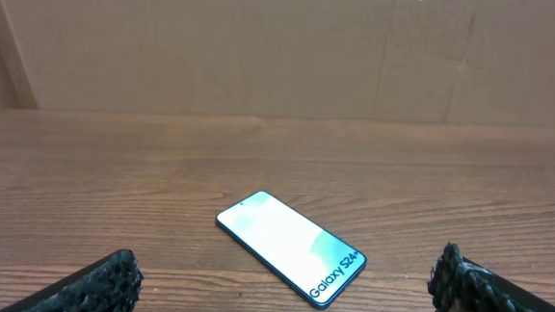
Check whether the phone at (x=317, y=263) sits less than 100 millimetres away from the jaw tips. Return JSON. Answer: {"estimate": false}
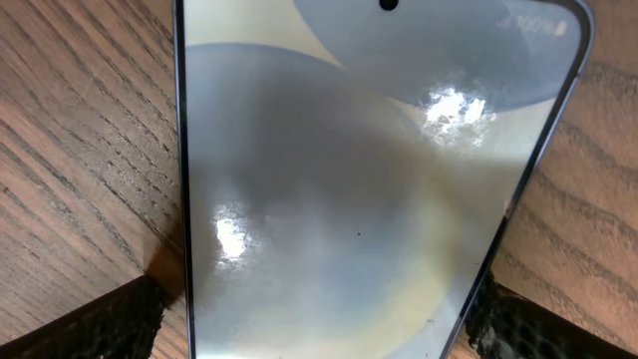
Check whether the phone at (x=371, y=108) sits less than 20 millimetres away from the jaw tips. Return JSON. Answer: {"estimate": false}
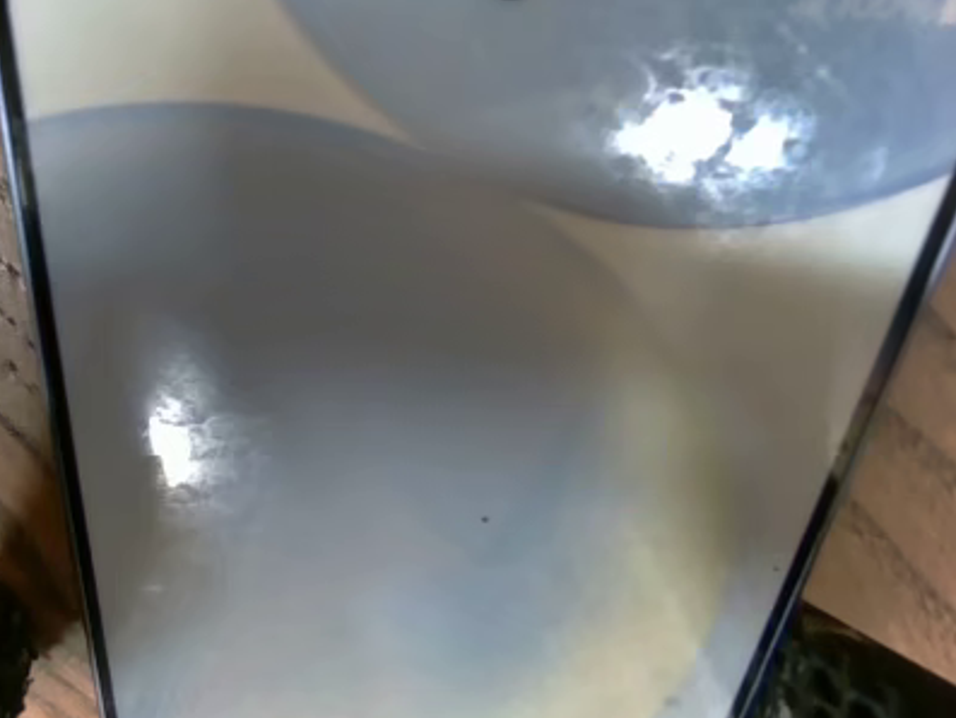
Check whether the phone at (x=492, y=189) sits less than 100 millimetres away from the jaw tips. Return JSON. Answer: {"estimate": true}
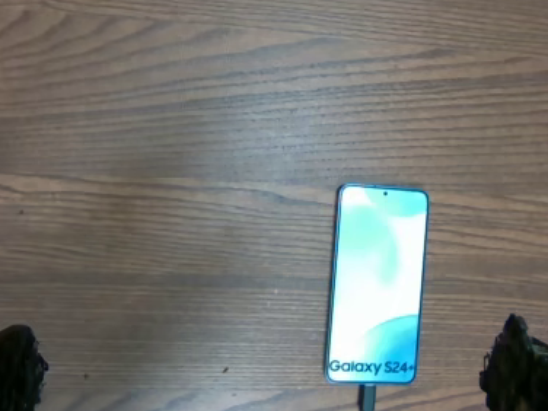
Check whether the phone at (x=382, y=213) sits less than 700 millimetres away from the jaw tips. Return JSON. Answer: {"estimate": true}
